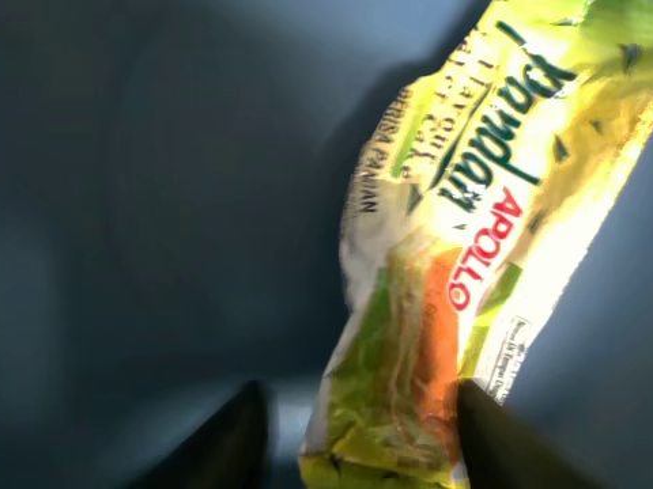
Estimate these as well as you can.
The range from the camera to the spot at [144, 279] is 11.3 centimeters.
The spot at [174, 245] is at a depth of 11.3 centimeters.
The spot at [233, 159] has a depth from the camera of 11.2 centimeters.
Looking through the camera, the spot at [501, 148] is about 9.1 centimeters away.
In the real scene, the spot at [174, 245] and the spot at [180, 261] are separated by 0.4 centimeters, point to point.
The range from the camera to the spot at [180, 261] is 11.3 centimeters.
